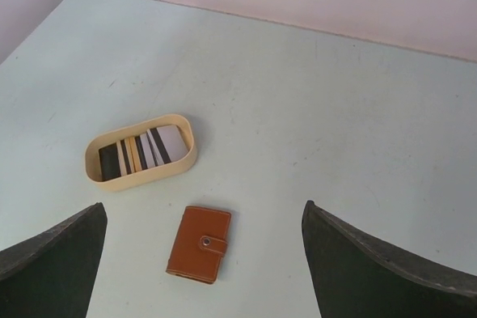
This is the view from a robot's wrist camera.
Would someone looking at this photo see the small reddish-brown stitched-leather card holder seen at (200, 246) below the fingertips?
yes
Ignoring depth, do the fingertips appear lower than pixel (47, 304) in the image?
no
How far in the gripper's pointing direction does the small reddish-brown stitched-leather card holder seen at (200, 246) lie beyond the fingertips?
roughly 15.0 centimeters
